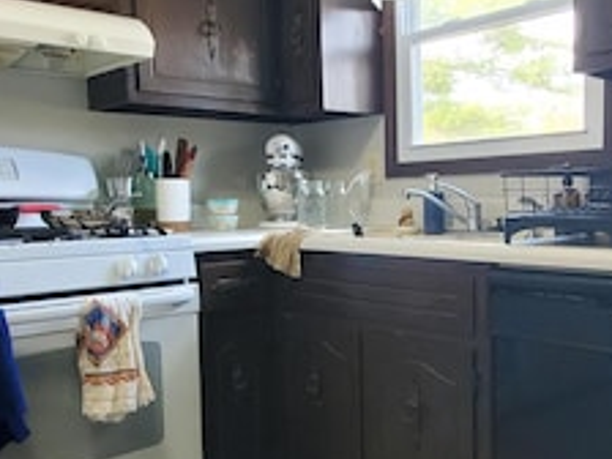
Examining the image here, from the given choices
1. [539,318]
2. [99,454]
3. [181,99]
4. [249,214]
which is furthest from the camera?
[249,214]

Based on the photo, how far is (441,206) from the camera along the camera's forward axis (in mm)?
2256

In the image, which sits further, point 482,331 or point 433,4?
point 433,4

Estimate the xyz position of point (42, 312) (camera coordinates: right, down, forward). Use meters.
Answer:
(-0.63, 0.20, 1.68)

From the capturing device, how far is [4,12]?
1.93 metres

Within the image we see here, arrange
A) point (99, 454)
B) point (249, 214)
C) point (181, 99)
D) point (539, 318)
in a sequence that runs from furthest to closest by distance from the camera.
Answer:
point (249, 214)
point (181, 99)
point (99, 454)
point (539, 318)

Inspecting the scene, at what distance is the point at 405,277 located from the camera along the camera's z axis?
1839mm

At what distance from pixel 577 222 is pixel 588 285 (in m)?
0.25

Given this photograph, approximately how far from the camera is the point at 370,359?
6.39 feet

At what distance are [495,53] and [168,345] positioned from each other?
148 centimetres

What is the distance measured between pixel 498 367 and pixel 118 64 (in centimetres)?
153

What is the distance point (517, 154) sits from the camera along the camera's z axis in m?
2.23

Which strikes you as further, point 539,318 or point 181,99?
point 181,99

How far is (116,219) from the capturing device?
2173mm

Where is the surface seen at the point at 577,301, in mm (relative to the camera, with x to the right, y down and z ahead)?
(609, 161, 1463)

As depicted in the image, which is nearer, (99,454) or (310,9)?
(99,454)

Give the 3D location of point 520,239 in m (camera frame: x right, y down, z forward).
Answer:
(0.62, 0.03, 1.89)

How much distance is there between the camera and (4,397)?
1567 mm

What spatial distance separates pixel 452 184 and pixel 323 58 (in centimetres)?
67

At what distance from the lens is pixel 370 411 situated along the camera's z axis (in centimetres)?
196

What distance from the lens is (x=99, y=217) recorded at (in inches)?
87.1

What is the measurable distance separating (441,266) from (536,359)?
1.12 feet

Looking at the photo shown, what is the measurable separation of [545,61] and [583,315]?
1070 millimetres
